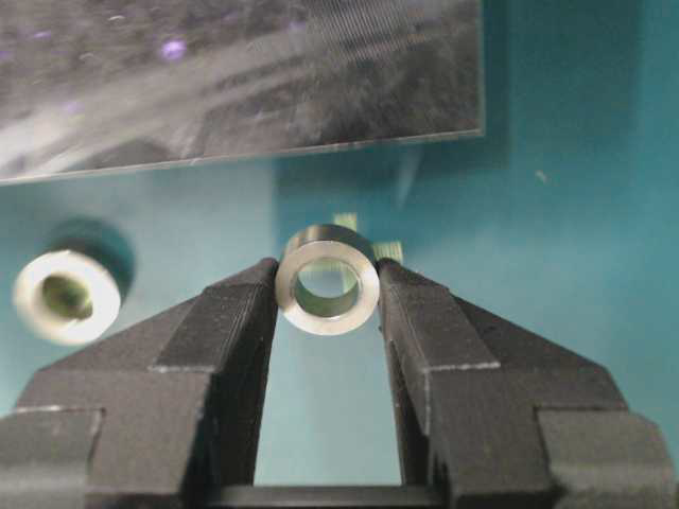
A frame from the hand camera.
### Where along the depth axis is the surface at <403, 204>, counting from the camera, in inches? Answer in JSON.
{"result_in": 6.7}

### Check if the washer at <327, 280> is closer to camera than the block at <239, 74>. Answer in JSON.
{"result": false}

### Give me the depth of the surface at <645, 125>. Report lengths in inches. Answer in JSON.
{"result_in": 6.3}

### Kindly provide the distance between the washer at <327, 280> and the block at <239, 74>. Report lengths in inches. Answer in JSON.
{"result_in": 2.6}

